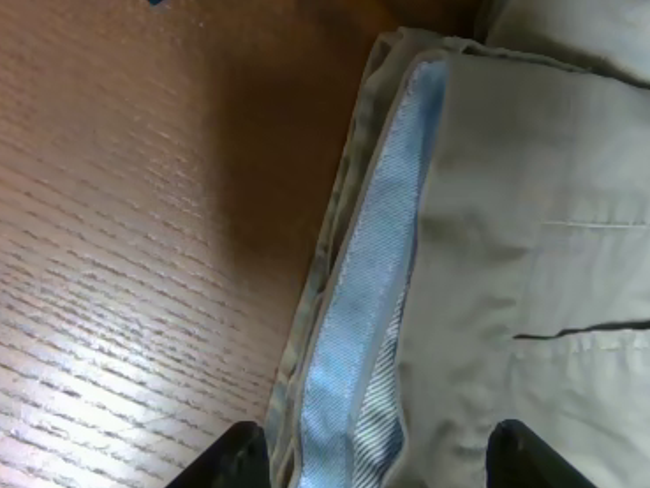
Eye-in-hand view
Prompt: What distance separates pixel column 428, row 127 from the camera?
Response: ~15.2 cm

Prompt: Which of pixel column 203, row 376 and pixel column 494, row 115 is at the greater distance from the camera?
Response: Pixel column 203, row 376

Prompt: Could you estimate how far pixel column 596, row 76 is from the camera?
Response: ~15.8 cm

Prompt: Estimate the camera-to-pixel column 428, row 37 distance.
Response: ~16.4 cm

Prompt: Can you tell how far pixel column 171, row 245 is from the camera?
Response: ~17.0 cm

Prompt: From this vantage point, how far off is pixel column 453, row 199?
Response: ~15.6 cm

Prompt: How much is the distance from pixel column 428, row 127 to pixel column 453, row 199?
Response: ~2.1 cm

